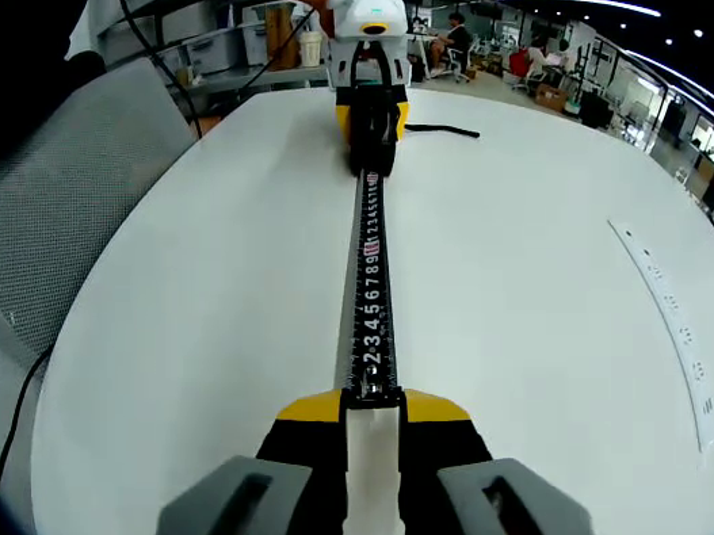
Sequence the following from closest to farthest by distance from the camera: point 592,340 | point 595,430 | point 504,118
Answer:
point 595,430, point 592,340, point 504,118

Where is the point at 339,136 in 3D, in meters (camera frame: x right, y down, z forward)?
(-0.025, -0.174, 0.352)

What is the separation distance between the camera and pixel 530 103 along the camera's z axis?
10.303ft

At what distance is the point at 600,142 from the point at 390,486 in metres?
0.765

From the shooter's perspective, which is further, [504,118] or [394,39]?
[504,118]

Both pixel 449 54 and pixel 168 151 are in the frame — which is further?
pixel 449 54

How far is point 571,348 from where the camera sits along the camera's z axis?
0.492 feet

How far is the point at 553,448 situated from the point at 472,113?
20.60 inches

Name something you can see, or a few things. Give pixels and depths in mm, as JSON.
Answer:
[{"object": "blade", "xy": [370, 290], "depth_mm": 171}, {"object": "case", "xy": [370, 129], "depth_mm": 256}]

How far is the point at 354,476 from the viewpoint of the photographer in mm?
113

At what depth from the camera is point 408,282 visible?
0.630 ft

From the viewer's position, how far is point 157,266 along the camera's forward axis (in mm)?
204

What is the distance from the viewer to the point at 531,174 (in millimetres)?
298

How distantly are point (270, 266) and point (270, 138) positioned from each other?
0.787 ft

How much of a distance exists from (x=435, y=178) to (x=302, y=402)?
258 mm

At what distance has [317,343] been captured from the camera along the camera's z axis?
16.4cm

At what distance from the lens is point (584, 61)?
8.719 feet

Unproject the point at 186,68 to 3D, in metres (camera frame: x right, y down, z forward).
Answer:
(-0.843, -0.934, 0.941)
